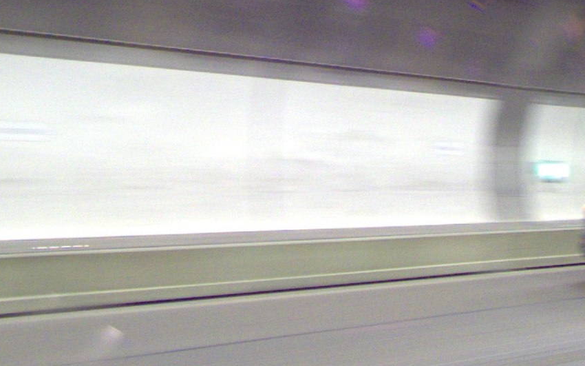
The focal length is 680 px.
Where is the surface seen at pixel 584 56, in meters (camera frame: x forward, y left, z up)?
(17.29, -7.53, 3.13)

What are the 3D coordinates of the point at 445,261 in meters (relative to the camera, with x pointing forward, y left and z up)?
(8.98, -2.03, -0.99)

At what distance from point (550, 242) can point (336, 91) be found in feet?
25.2

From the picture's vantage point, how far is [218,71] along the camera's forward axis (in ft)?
42.4

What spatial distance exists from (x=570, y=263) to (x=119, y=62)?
8.19m

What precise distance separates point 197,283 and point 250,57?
6773 millimetres

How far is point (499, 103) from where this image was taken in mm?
16802

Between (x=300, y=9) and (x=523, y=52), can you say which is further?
(x=523, y=52)

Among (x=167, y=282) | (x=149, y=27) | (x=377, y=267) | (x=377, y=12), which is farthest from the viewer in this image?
(x=377, y=12)

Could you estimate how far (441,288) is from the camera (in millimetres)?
8117

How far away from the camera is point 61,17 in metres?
11.2

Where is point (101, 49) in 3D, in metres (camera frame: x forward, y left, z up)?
(11.74, 3.30, 2.22)

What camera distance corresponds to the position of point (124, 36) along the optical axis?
11779mm

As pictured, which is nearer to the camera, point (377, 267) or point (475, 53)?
point (377, 267)

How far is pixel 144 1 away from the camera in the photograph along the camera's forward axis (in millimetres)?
11645

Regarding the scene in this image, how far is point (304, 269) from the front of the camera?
788 centimetres

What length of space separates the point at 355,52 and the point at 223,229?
4.49m

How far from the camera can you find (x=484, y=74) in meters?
16.1

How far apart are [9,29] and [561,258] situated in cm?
886

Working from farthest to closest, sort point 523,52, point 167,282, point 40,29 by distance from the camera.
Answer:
point 523,52 → point 40,29 → point 167,282

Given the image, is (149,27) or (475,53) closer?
(149,27)

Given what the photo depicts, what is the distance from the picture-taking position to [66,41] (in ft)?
37.5

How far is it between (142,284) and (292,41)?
25.0 ft
